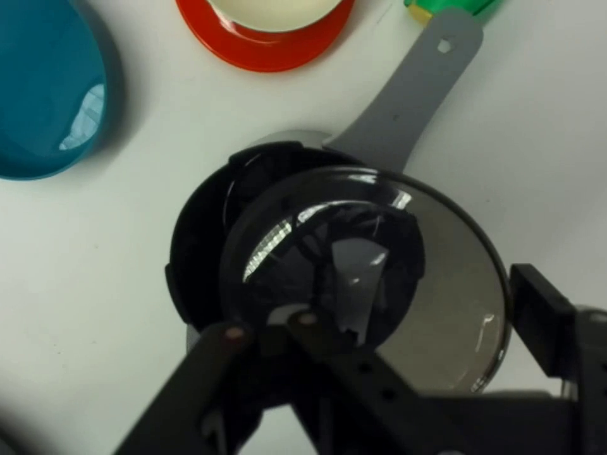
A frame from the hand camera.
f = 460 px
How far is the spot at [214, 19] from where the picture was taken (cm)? 24.6 cm.
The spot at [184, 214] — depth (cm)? 20.3 cm.
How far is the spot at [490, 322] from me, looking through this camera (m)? 0.161 m.
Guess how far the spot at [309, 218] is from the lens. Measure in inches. 6.0 in.
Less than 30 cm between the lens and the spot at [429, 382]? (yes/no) Yes.
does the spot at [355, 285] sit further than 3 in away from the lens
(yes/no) Yes.
